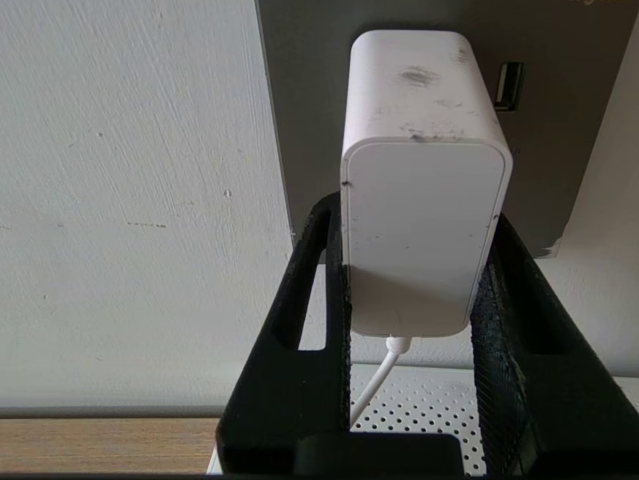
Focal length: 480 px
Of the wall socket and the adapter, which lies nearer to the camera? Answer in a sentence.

The adapter is closer to the camera.

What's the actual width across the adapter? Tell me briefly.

31 millimeters, roughly.

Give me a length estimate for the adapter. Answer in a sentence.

I make the adapter about 74 millimeters.

